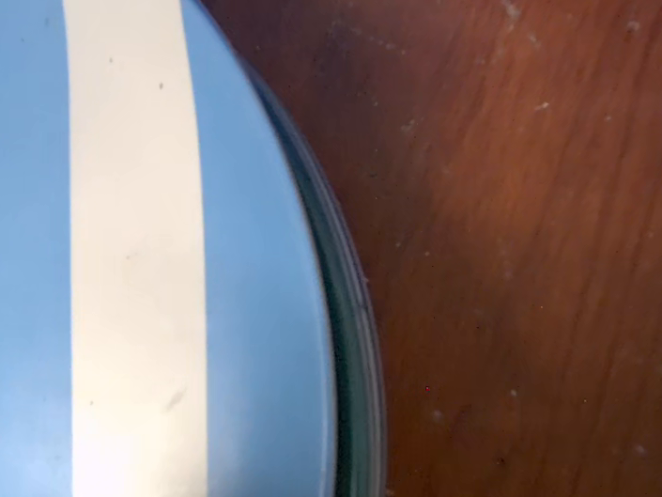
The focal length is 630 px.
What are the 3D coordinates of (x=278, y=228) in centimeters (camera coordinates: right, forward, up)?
(-0.9, 10.1, 0.3)

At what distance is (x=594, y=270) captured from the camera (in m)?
0.131

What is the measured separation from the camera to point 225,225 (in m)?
0.104

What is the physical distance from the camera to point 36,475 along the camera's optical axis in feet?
0.364

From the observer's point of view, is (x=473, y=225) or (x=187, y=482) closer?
(x=187, y=482)

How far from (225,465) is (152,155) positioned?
0.170 feet

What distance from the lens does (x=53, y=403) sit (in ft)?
0.365

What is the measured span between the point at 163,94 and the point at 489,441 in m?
0.088

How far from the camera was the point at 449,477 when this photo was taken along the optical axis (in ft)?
0.435

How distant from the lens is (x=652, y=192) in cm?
13.0

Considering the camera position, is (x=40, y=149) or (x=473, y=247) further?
(x=473, y=247)

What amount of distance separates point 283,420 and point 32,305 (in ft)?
0.179

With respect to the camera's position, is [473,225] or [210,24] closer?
[210,24]

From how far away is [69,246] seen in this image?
113 millimetres

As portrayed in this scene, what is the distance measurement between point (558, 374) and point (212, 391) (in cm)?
6.6

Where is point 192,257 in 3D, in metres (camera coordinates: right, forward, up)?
(-0.024, 0.106, -0.002)

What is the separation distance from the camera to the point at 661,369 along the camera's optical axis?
4.98 inches

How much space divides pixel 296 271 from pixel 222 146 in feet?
0.077

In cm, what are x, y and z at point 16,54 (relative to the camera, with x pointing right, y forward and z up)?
(-6.2, 11.6, 3.6)

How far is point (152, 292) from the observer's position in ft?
0.356

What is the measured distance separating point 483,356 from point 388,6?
7.1 centimetres
